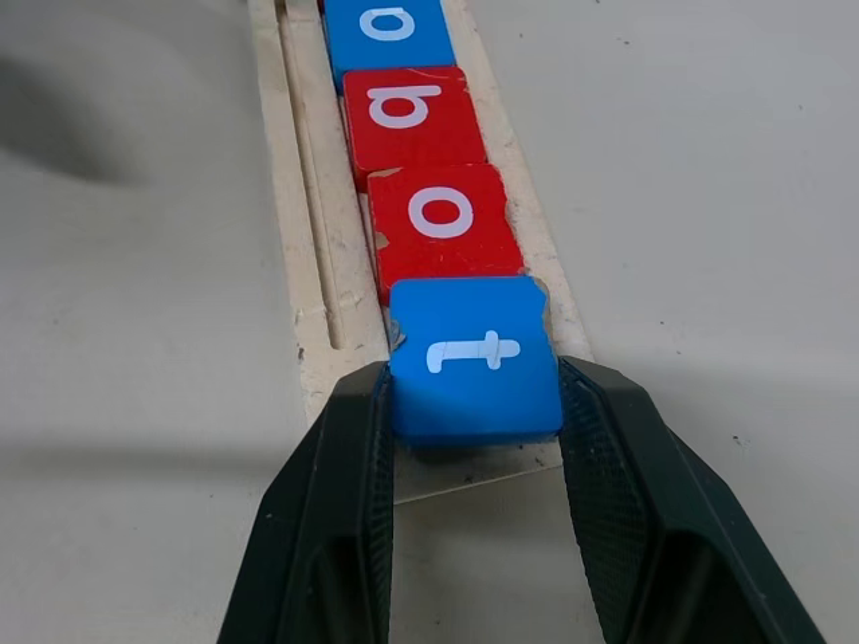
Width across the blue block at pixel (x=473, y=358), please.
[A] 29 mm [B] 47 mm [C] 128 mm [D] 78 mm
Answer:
A
